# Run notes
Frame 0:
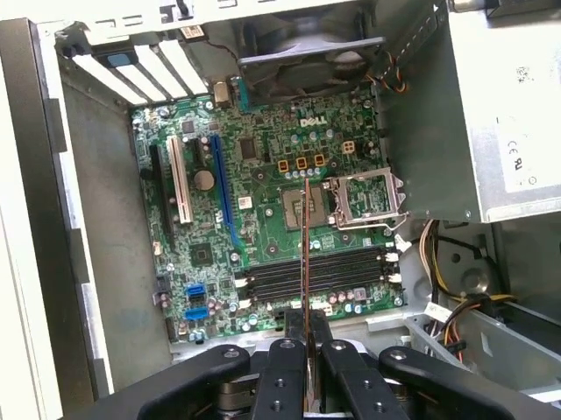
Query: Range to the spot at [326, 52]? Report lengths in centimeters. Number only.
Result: 21.3
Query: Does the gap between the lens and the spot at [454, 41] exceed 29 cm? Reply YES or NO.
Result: NO
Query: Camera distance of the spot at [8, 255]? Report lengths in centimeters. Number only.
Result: 35.9
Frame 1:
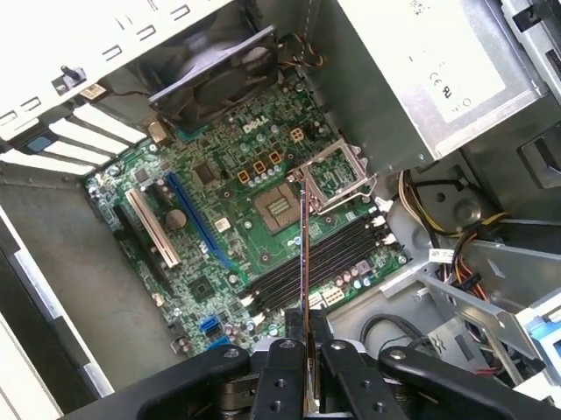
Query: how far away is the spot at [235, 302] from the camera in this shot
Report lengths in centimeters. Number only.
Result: 35.3
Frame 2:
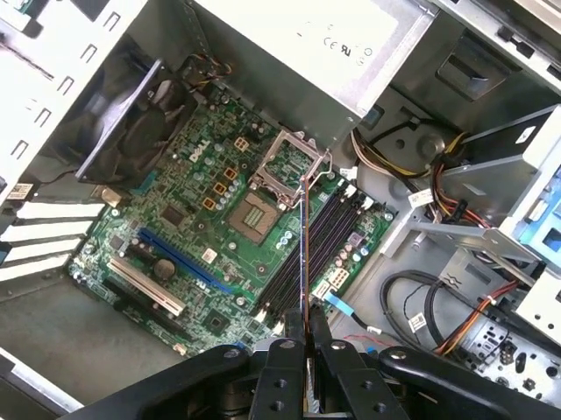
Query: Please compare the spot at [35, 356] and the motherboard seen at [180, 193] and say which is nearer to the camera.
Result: spot at [35, 356]
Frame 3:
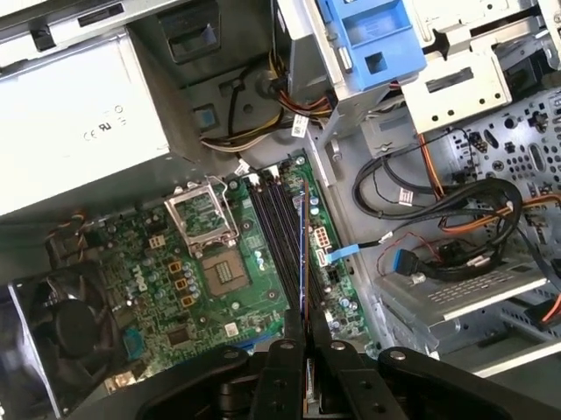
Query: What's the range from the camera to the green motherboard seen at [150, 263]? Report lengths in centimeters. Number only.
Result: 34.5
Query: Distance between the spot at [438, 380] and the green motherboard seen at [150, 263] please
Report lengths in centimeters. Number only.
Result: 30.7
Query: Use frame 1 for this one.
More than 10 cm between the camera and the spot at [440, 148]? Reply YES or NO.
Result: YES
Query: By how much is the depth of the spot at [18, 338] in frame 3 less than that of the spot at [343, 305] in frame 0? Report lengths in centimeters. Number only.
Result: 13.9
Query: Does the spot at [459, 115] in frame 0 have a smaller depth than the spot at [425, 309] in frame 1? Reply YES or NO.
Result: YES
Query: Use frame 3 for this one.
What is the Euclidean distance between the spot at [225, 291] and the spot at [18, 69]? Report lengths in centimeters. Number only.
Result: 24.2
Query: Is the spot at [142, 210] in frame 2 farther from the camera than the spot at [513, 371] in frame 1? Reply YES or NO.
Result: YES
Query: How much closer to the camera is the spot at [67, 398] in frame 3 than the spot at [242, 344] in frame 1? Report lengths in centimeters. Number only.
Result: 13.6
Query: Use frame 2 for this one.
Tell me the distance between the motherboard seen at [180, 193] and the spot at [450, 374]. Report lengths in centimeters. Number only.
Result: 30.2
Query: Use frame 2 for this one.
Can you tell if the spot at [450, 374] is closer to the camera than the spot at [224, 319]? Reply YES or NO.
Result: YES
